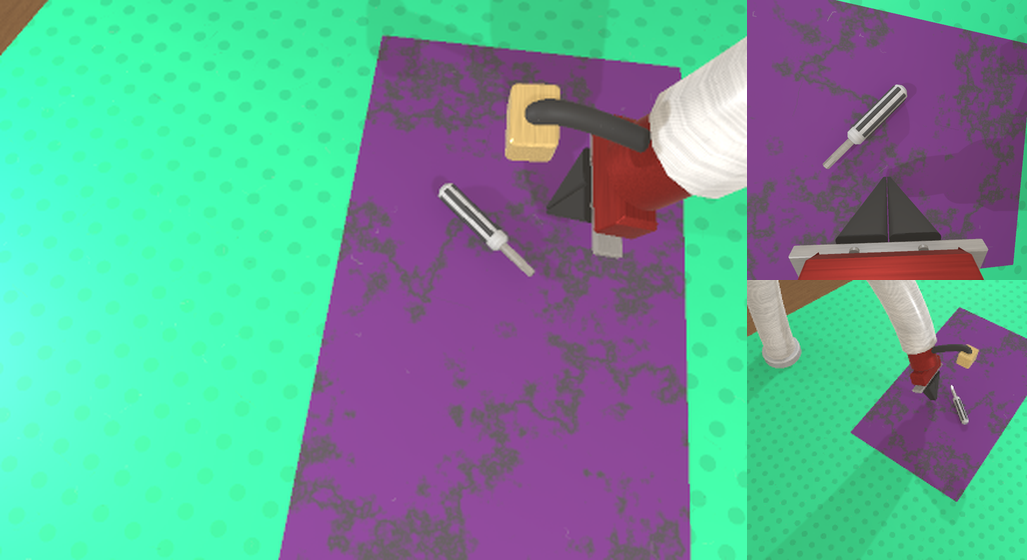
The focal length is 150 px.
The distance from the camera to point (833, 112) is 135 millimeters.
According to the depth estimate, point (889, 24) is 141 millimeters from the camera.
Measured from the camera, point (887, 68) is 142 millimeters away.
